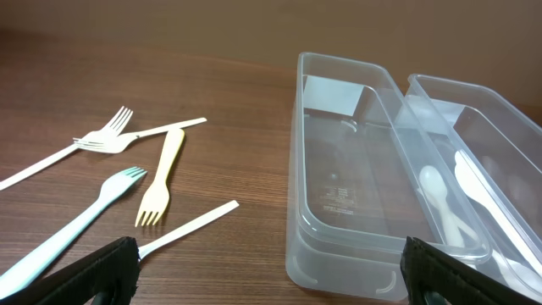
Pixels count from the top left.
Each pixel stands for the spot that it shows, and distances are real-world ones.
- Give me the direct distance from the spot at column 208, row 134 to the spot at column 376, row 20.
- about 403mm
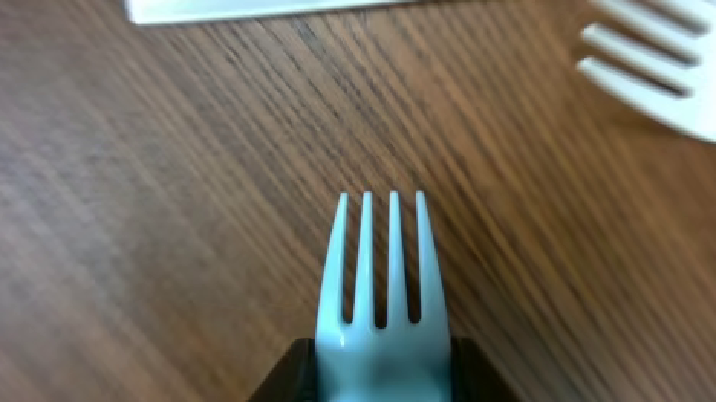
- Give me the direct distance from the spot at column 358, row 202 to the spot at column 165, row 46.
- about 53mm
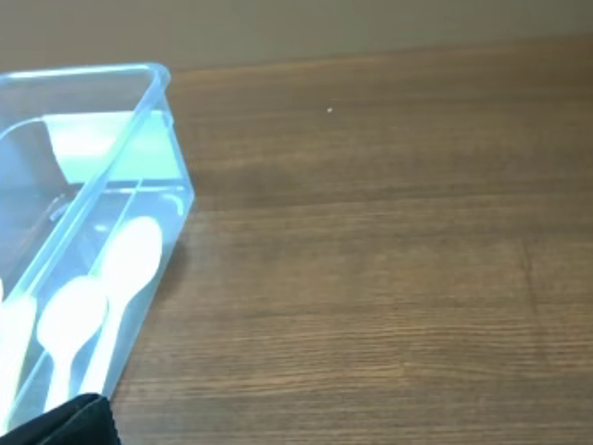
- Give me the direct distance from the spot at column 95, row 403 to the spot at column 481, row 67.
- about 502mm
